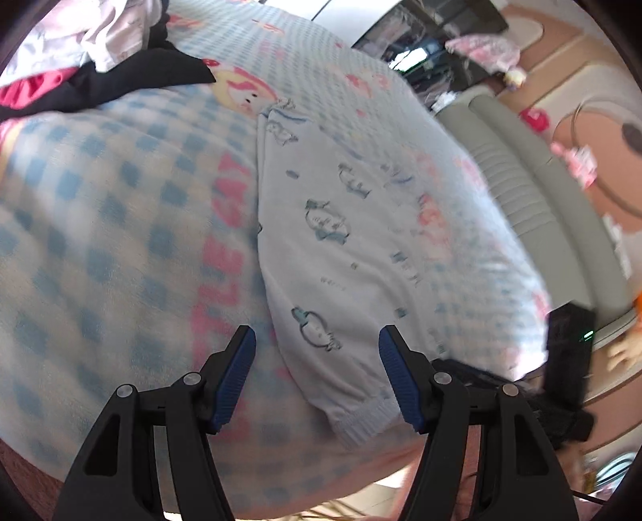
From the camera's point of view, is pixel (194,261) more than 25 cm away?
no
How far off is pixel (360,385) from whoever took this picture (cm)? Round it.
approx. 12 cm
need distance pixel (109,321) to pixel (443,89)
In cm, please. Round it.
approx. 263 cm
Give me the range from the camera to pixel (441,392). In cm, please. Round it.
approx. 6 cm
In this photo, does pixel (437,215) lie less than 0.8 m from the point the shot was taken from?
yes
